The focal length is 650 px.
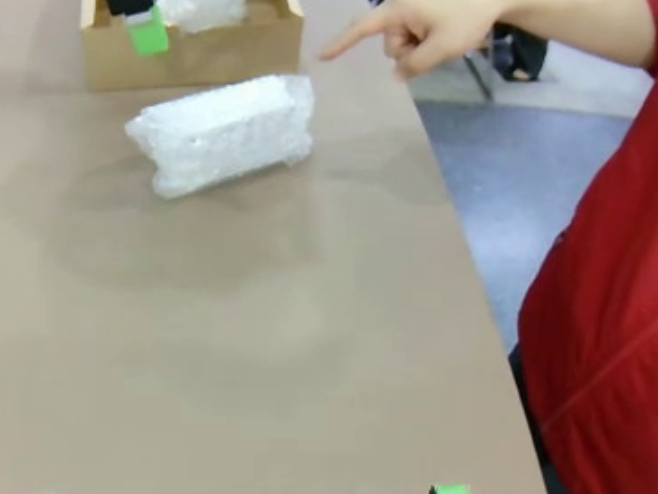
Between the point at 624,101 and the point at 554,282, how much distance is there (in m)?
2.274

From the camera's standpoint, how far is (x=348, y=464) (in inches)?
18.66

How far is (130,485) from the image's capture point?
43.4 cm

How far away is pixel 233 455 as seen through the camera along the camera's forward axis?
463mm

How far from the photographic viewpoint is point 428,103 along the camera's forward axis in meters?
2.291

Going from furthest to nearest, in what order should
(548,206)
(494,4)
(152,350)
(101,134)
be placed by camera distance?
(548,206) → (101,134) → (494,4) → (152,350)

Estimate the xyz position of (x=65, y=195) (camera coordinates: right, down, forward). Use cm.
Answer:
(-25.4, -5.4, 60.3)

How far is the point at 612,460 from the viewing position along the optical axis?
58.1 centimetres

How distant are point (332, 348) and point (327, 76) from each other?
14.94 inches

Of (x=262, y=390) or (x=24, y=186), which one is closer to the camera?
(x=262, y=390)

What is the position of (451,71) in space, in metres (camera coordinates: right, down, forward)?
(0.482, -0.682, 2.461)

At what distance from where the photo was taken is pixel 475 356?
1.815ft

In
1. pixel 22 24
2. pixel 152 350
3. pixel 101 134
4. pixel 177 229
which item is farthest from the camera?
pixel 22 24

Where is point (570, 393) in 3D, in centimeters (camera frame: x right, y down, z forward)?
(24.9, 14.2, 62.5)

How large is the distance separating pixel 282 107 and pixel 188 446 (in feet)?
1.049

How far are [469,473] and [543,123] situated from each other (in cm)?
209.1

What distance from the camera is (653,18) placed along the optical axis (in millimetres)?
543

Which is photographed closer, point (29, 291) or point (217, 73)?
point (29, 291)

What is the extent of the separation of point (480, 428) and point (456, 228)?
0.701 feet

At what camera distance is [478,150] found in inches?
85.68

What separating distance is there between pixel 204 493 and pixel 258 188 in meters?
0.309

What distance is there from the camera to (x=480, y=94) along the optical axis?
2.392 meters

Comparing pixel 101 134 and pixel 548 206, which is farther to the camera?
pixel 548 206
